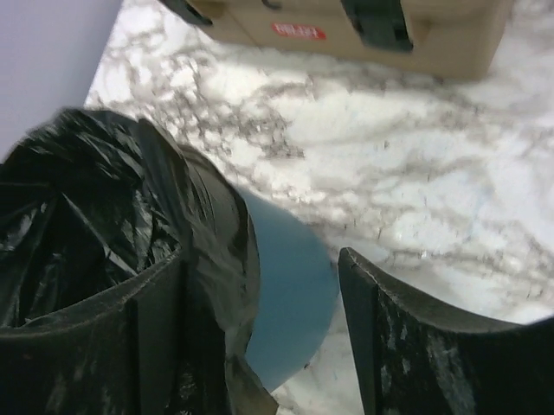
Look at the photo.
Distance of the trash bag near 108,207 from the lens, in inches? Say it as you would aloud.
Answer:
ten inches
For the next grasp on the trash bag near 108,207, shift left or shift right?
Answer:
left
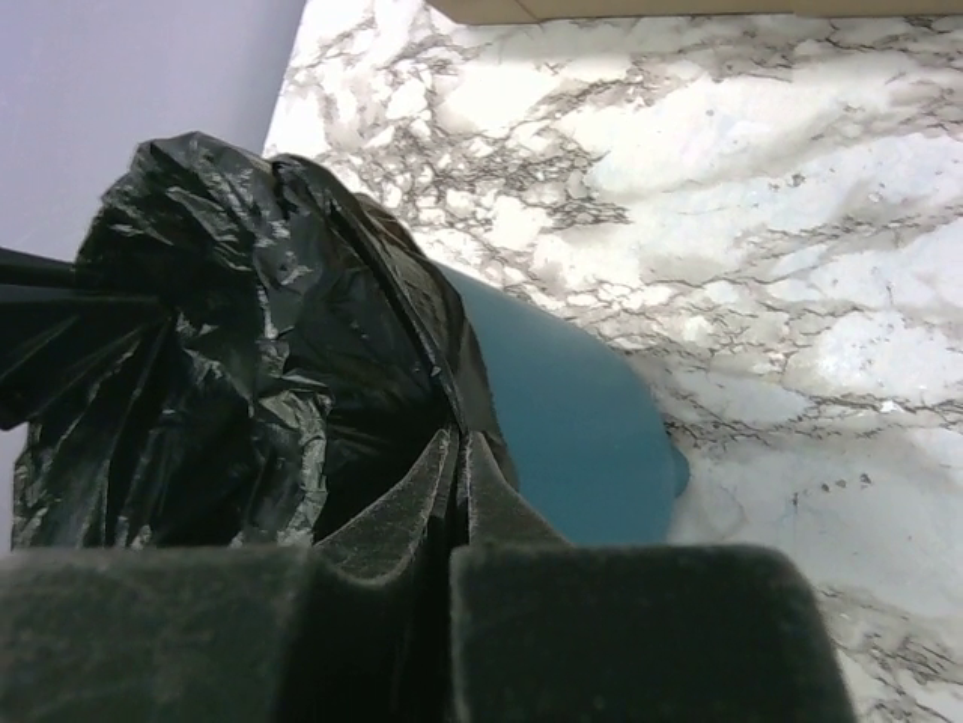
Distance of the trash bag near 249,353 from the lens, in inches? Say it as you would aloud.
Answer:
eleven inches
For the next grasp on the teal trash bin near 596,428, shift left or shift right?
Answer:
right
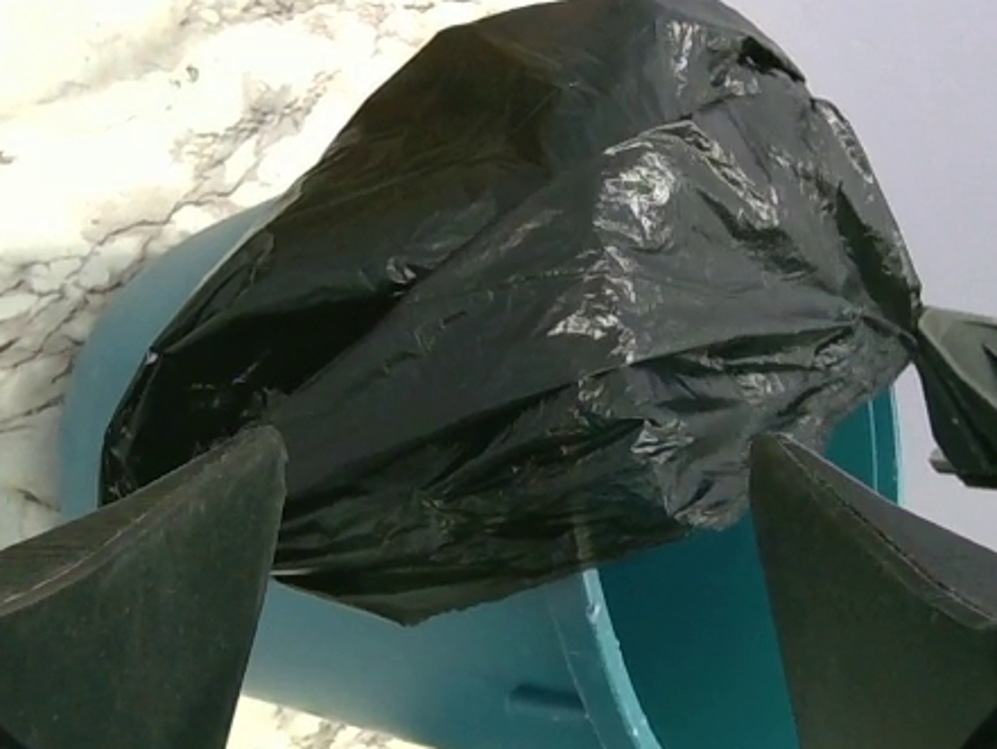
Distance of the trash bag near 588,259 from the lens, in inches? Say it as you would aloud.
Answer:
seven inches
For the next grasp on the teal trash bin near 625,679, shift left or shift right?
Answer:
right
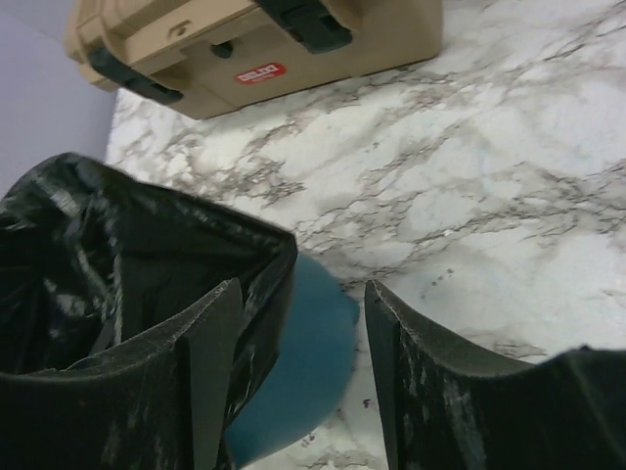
Distance of the trash bag near 81,255 from the lens, in inches? Say it as you would aloud.
Answer:
nine inches
For the next grasp on the trash bag near 81,255, shift left or shift right?
Answer:
left
